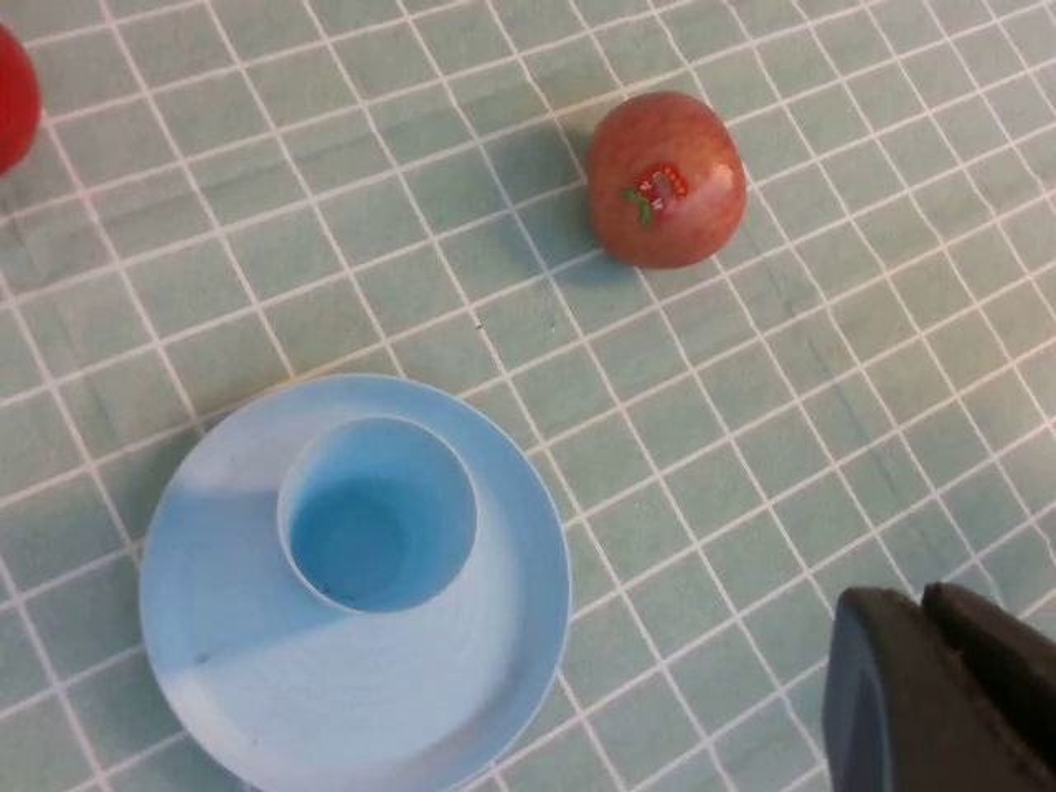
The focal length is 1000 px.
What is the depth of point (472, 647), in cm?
44.0
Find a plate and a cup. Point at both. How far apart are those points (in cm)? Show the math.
Plate: pixel (495, 662), depth: about 44.1 cm
Cup: pixel (377, 512), depth: about 43.6 cm
Gap across the image: about 8.4 cm
Depth gap = 44.1 - 43.6 = 0.5 cm
Total distance = sqrt(gap across the image^2 + depth gap^2) = sqrt(8.4^2 + 0.5^2) = 8.4 cm
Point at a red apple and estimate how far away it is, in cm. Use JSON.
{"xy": [12, 94], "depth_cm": 41.3}
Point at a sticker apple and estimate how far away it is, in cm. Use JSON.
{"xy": [665, 179], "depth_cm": 46.6}
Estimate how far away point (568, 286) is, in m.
0.507
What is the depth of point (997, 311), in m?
0.581
